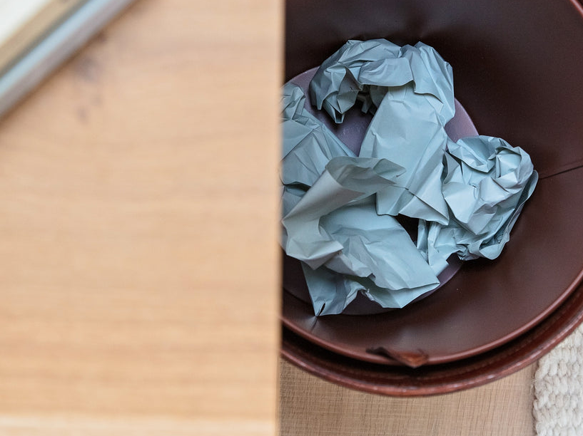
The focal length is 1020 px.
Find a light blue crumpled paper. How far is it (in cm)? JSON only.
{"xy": [390, 179], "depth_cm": 64.9}
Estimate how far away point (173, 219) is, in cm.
39.4
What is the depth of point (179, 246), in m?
0.394
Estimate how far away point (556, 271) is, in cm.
58.6
